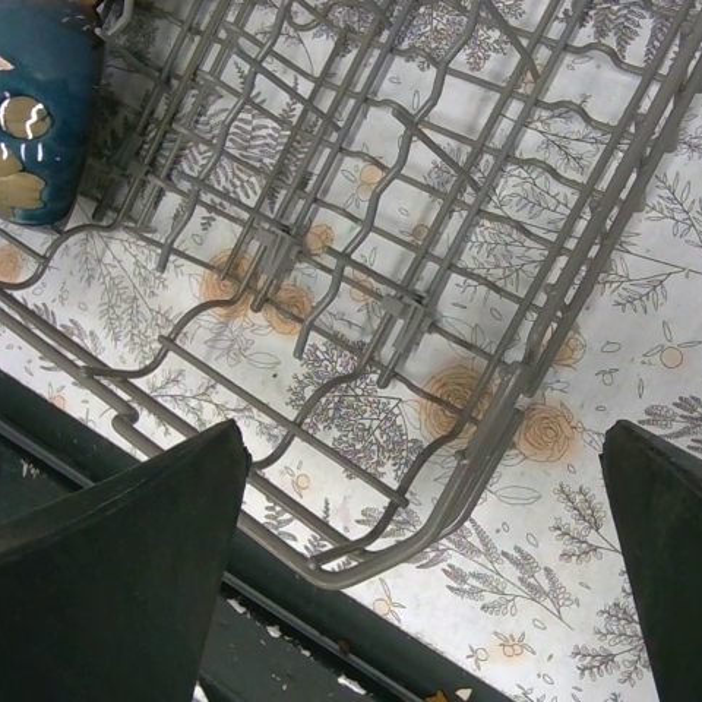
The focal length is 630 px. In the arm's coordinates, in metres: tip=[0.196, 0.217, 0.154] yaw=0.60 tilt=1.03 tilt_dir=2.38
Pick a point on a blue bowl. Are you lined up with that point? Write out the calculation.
Blue bowl: at (12, 54)
Where the gripper would land if lowered vertically: (536, 434)
Error right in the picture ~ -0.215 m
Error up in the picture ~ 0.173 m
Picture right, in the arm's axes = (cos(yaw), sin(yaw)) = (cos(0.60), sin(0.60)) = (0.825, 0.565)
Picture up, in the arm's axes = (-sin(yaw), cos(yaw)) = (-0.565, 0.825)
Move = error right * picture right + error up * picture up = -0.215 * (0.825, 0.565) + 0.173 * (-0.565, 0.825) = (-0.275, 0.021) m
New position = tip + move = (0.196, 0.217) + (-0.275, 0.021) = (-0.079, 0.238) m
Length of the move = sqrt((-0.275)**2 + 0.021**2) = 0.276 m
Lined up (within 0.02 m)? 0.276 >= 0.02, so no
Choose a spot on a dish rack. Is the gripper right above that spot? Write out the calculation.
Dish rack: at (224, 59)
Where the gripper would land if lowered vertically: (536, 434)
Error right in the picture ~ -0.173 m
Error up in the picture ~ 0.216 m
Picture right, in the arm's axes = (cos(yaw), sin(yaw)) = (cos(0.60), sin(0.60)) = (0.825, 0.565)
Picture up, in the arm's axes = (-sin(yaw), cos(yaw)) = (-0.565, 0.825)
Move = error right * picture right + error up * picture up = -0.173 * (0.825, 0.565) + 0.216 * (-0.565, 0.825) = (-0.265, 0.080) m
New position = tip + move = (0.196, 0.217) + (-0.265, 0.080) = (-0.069, 0.297) m
Length of the move = sqrt((-0.265)**2 + 0.080**2) = 0.277 m
Lined up (within 0.02 m)? 0.277 >= 0.02, so no
